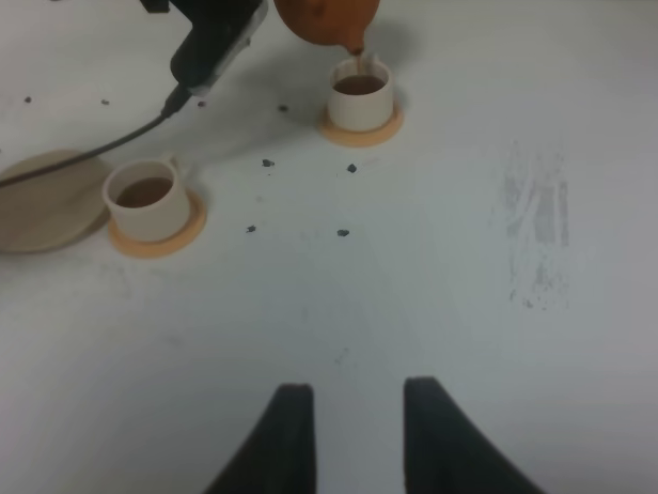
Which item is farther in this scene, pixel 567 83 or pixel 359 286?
pixel 567 83

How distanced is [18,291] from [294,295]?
0.518 feet

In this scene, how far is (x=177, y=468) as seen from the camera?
301mm

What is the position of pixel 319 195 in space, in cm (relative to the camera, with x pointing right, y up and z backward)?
(-0.6, 3.4, -41.7)

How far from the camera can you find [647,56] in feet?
1.71

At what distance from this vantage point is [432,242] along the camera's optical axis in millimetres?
386

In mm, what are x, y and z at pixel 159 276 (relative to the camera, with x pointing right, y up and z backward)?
(-98, -17, -373)

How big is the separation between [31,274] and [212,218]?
10.9 cm

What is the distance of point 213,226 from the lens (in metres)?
0.40

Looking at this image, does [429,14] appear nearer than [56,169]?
No

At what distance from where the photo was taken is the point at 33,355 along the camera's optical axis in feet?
1.12

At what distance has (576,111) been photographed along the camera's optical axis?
476 millimetres

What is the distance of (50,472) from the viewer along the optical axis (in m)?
0.09

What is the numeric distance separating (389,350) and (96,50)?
39.7cm

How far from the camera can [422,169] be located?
1.421 feet

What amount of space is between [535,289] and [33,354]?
27.2 centimetres

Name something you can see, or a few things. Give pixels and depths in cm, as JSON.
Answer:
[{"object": "worktop", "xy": [437, 278], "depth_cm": 36.8}]

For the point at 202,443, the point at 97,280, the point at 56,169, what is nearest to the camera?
the point at 202,443
